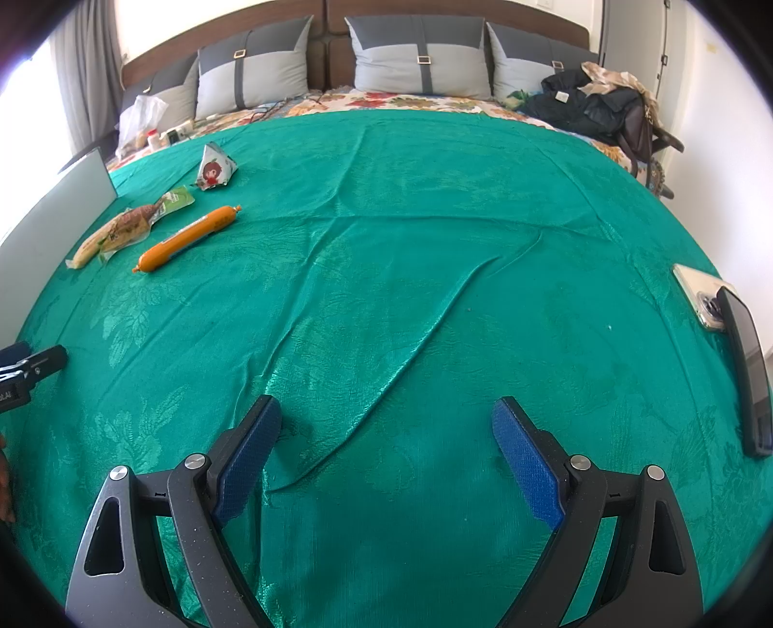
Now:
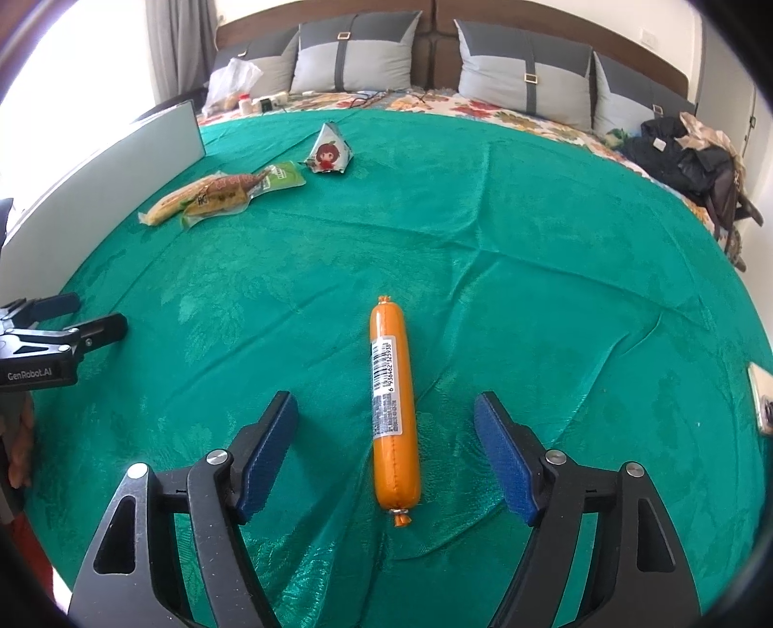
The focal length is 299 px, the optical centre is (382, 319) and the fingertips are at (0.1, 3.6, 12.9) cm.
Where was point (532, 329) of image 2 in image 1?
[386, 270]
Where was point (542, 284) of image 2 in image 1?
[397, 231]
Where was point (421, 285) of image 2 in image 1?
[282, 258]
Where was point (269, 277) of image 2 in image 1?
[166, 284]
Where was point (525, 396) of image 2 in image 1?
[379, 327]
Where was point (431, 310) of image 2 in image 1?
[289, 276]
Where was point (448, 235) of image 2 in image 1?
[308, 213]
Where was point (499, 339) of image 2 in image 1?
[349, 285]
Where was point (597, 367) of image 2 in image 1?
[457, 289]
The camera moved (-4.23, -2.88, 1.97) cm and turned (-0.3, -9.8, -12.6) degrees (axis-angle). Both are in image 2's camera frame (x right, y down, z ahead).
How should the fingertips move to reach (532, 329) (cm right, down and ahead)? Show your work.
In image 1: (386, 270)
Lens distortion: too large to triangulate
Estimated depth ≈ 14.0 cm
Right of the camera ≈ 7.7 cm
Down from the camera ≈ 0.5 cm
Offset = (right, down, depth) − fingertips = (7.7, 0.5, 14.0) − (0.1, 3.6, 12.9) = (7.6, -3.1, 1.1) cm
Between the fingers? no
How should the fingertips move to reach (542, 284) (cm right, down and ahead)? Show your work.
In image 1: (397, 231)
Lens distortion: too large to triangulate
Estimated depth ≈ 16.0 cm
Right of the camera ≈ 9.6 cm
Down from the camera ≈ -2.1 cm
Offset = (right, down, depth) − fingertips = (9.6, -2.1, 16.0) − (0.1, 3.6, 12.9) = (9.5, -5.7, 3.1) cm
Between the fingers? no
